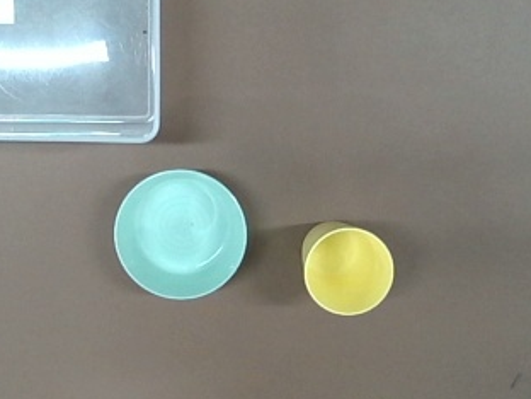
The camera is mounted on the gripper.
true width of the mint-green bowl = 12 cm
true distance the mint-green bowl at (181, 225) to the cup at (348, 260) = 16 cm
